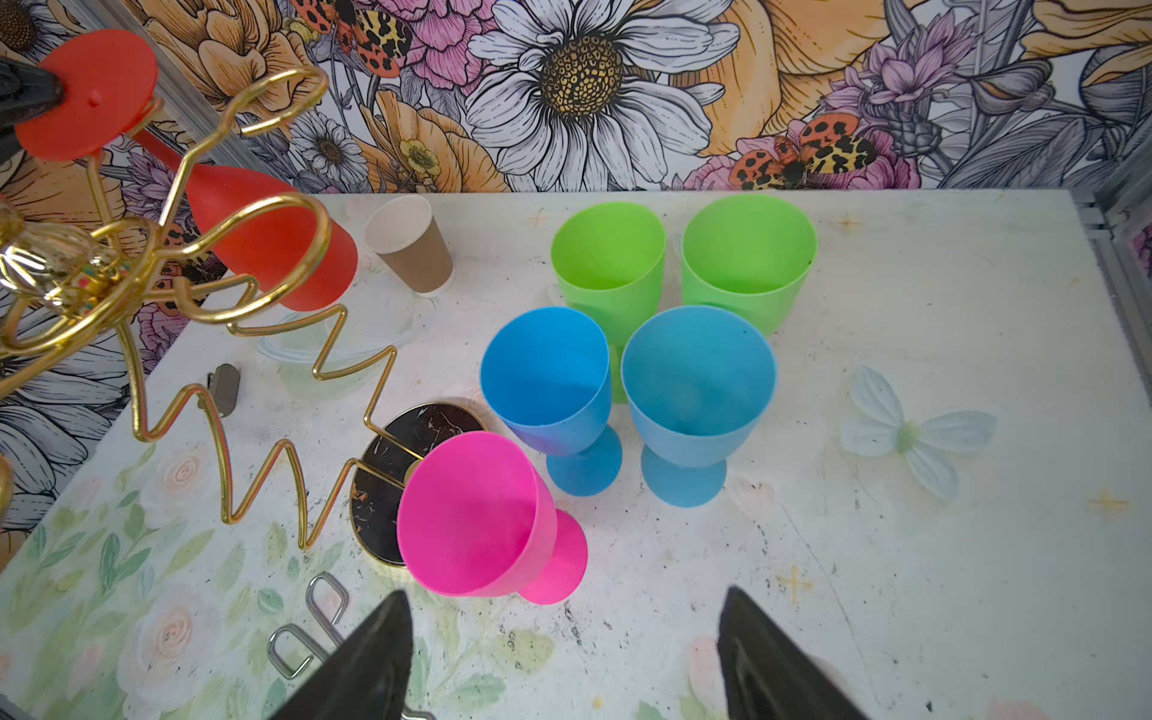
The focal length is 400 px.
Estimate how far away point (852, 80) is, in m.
0.409
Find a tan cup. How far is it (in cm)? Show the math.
Position in the image: (402, 233)
Endpoints: (391, 269), (436, 224)
Size in pixels = sqrt((436 - 391)**2 + (269 - 224)**2) = 64 px
Real size ~ 7.4 cm
Depth = focal length * real size / size in pixels = 400 * 7.4 / 64 = 46.2 cm
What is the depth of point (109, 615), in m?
0.426
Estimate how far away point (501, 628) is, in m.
0.342
